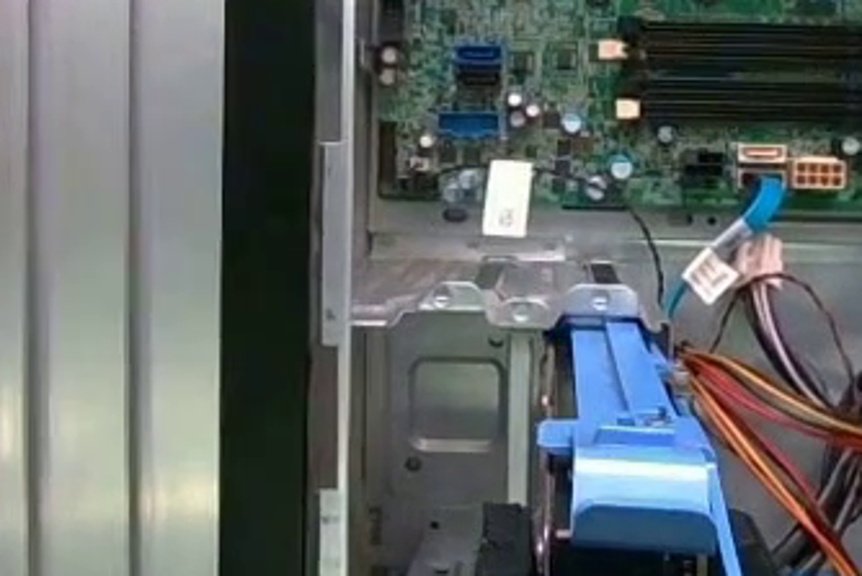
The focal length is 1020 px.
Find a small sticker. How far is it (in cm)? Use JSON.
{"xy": [507, 213], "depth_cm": 31.3}
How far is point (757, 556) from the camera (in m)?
0.13
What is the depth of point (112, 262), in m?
0.39
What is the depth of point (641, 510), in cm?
12.1
